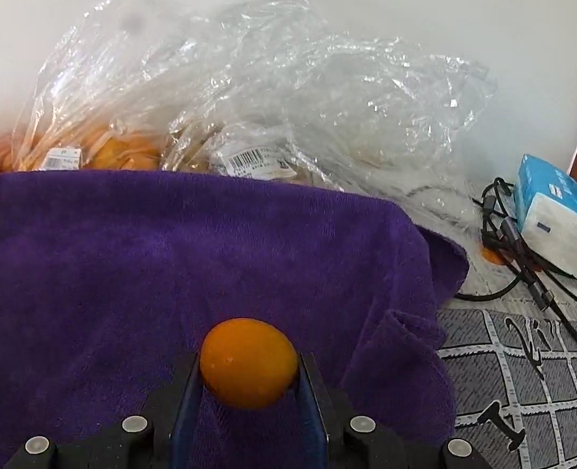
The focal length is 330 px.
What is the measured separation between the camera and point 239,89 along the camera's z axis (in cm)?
26.2

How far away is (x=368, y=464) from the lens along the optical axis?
0.06 metres

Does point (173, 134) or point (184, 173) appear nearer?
point (184, 173)

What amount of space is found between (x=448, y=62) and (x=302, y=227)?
16.7 centimetres

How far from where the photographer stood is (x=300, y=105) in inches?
10.21

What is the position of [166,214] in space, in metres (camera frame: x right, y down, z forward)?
(-0.080, -0.015, 0.207)

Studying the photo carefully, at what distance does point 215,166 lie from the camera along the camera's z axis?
0.22 meters

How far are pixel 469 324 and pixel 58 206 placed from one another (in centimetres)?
29.1

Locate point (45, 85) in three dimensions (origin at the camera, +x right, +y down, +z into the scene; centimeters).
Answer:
(-23.8, -16.6, 24.3)

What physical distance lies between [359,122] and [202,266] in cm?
18.2

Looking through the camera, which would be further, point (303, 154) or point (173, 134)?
point (173, 134)

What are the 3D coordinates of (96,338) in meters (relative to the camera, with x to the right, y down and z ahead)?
(-0.095, 0.050, 0.137)

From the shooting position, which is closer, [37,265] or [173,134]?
[37,265]

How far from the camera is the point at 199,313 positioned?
157mm

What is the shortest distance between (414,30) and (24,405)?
1.394 ft

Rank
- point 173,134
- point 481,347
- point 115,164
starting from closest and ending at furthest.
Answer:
point 481,347 → point 115,164 → point 173,134

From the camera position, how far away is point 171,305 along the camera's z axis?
159 millimetres

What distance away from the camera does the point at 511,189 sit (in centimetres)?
35.5

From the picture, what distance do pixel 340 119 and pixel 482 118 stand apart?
20.0 centimetres

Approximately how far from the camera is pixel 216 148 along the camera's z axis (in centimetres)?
22.8

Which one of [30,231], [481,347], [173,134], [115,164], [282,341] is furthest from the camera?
[173,134]

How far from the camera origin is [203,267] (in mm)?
183

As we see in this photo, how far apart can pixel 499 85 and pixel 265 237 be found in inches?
13.29
